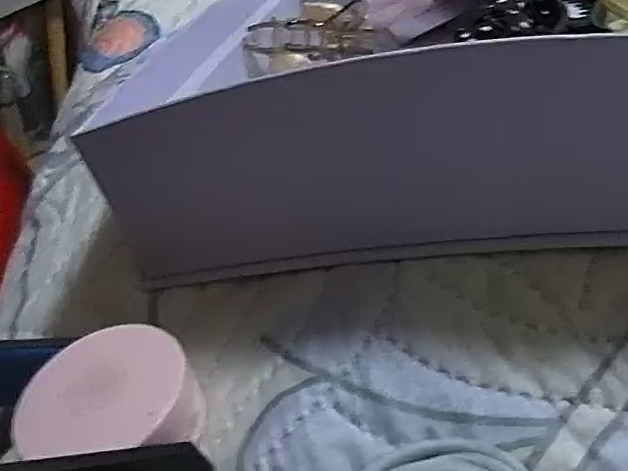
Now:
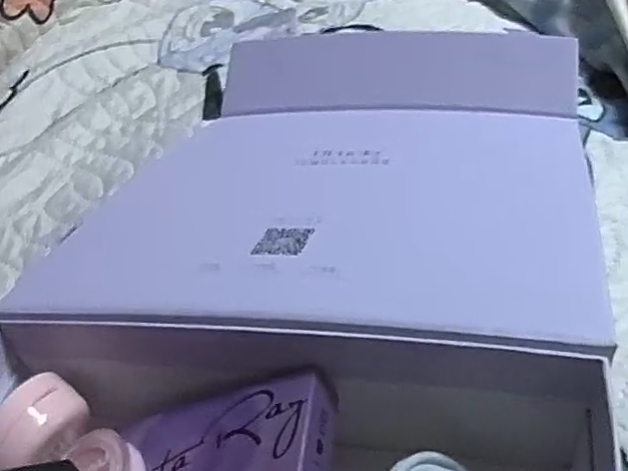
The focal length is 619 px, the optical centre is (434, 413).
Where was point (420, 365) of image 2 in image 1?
out of view
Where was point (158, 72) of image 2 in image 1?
out of view
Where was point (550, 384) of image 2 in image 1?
out of view
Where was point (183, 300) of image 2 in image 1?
out of view
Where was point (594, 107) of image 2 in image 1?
out of view
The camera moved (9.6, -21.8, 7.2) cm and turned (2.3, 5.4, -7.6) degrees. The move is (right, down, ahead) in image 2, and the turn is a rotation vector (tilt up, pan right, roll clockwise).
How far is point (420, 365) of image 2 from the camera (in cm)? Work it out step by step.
Same point in image 1: out of view, so can't triangulate
Estimated depth ≈ 18.0 cm
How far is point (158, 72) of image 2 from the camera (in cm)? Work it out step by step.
Same point in image 1: out of view, so can't triangulate
Estimated depth ≈ 38.9 cm
